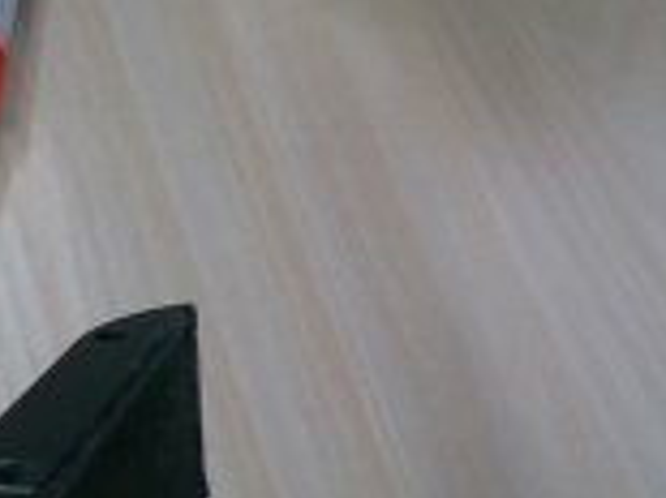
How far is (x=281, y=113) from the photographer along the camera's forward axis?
26.3 centimetres

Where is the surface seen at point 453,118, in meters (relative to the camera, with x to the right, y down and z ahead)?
(0.034, -0.037, 0.263)

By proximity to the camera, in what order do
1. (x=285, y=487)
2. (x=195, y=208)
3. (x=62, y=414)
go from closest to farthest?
(x=62, y=414) < (x=285, y=487) < (x=195, y=208)

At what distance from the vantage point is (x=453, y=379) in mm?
238

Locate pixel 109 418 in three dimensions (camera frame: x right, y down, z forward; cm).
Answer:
(-1.8, 1.4, 7.7)

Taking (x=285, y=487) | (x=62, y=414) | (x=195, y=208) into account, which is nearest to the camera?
(x=62, y=414)

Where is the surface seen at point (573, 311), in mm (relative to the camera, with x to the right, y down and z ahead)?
(65, 17, 245)

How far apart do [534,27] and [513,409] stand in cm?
11.3

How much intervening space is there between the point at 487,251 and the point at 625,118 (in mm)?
58

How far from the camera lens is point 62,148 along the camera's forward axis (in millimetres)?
261

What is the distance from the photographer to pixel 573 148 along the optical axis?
0.854ft

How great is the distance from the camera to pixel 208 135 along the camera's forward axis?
262 mm

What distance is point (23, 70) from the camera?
269 mm

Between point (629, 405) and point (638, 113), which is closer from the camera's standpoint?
point (629, 405)

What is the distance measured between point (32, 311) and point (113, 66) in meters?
0.072

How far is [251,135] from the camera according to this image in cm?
26.2

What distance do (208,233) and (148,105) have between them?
1.64 inches

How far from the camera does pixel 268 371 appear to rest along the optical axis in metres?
0.240

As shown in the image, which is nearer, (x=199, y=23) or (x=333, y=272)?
(x=333, y=272)

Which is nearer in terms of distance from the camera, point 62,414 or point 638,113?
point 62,414

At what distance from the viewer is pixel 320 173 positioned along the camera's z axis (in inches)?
10.14

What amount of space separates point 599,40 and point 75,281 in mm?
162

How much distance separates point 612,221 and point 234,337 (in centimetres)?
10.7
